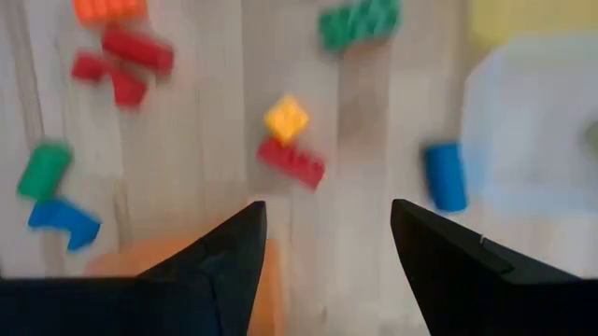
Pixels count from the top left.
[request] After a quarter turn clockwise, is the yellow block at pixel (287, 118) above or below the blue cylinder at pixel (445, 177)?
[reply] above
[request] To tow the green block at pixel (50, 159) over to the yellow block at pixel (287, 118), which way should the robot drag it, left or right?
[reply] right
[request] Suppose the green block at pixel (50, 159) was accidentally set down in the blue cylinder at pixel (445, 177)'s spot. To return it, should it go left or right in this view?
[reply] left
